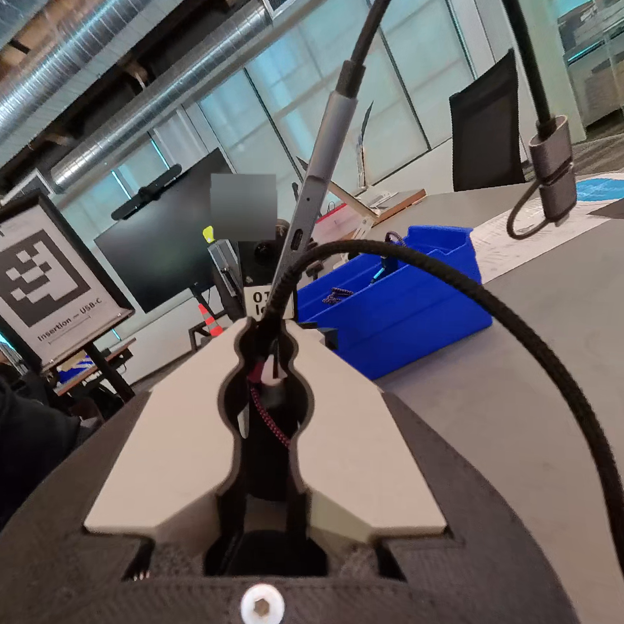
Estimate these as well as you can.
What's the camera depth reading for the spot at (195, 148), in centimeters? 477
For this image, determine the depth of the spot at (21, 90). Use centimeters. 287
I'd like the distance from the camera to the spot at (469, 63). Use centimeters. 491
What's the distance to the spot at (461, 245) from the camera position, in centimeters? 41
